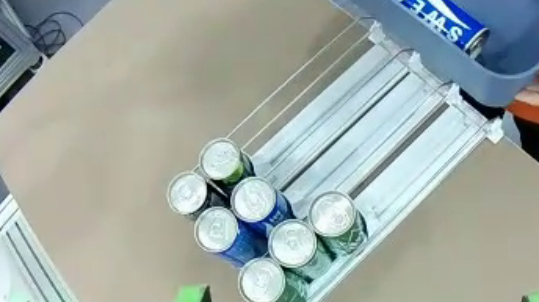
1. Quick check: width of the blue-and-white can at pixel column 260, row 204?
0.062 meters.
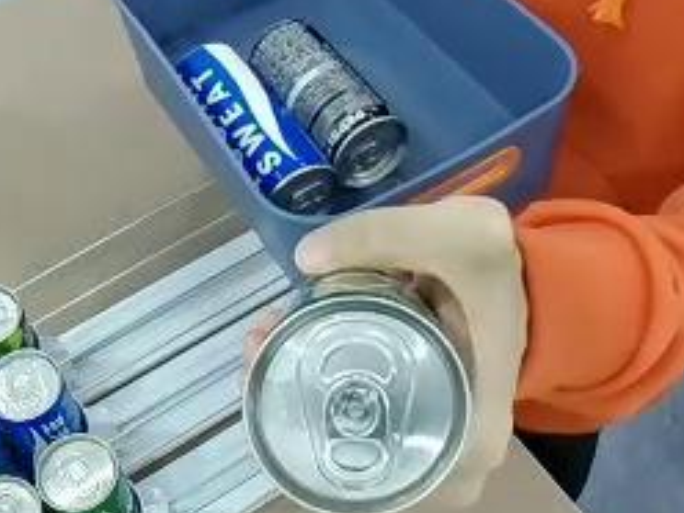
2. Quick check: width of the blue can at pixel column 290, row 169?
0.040 meters.
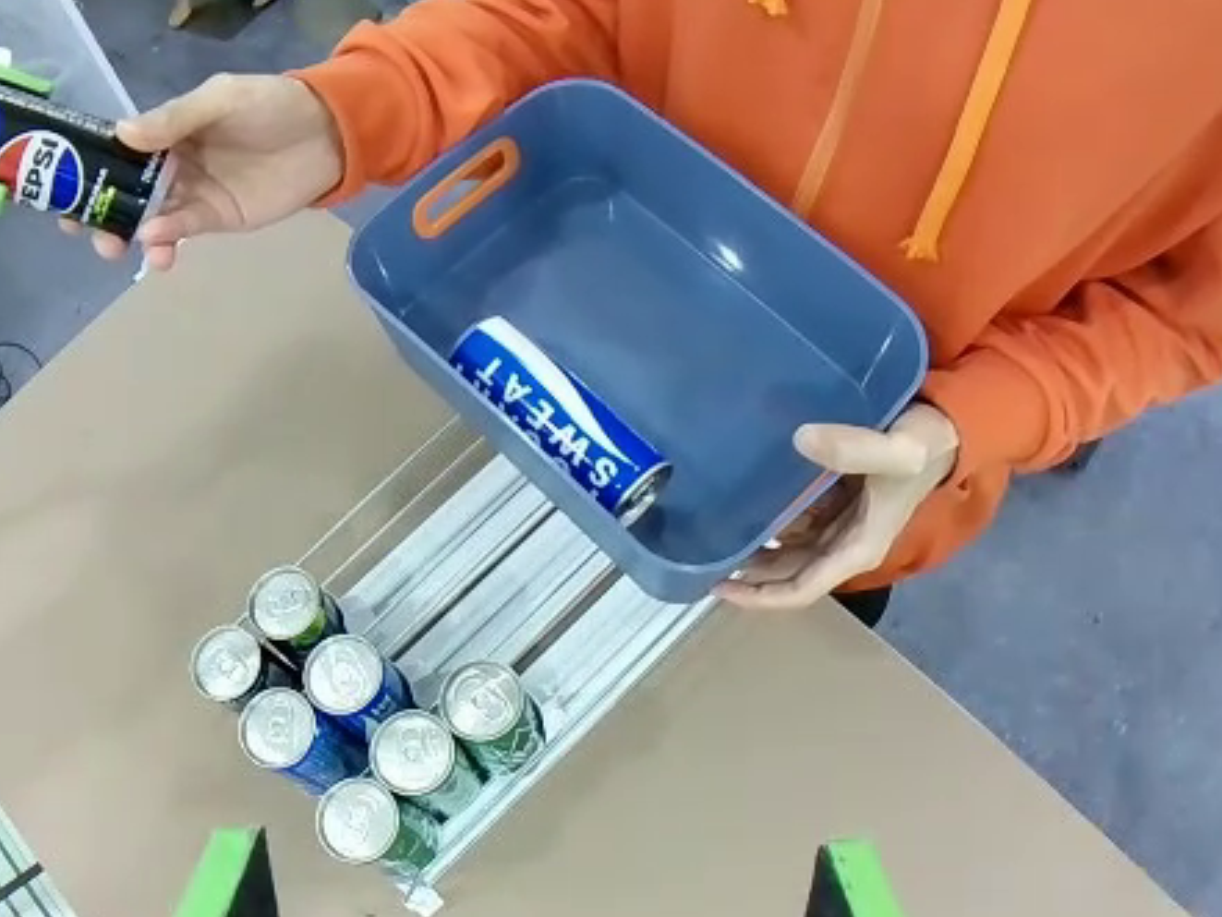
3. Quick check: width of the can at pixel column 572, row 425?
0.039 meters.
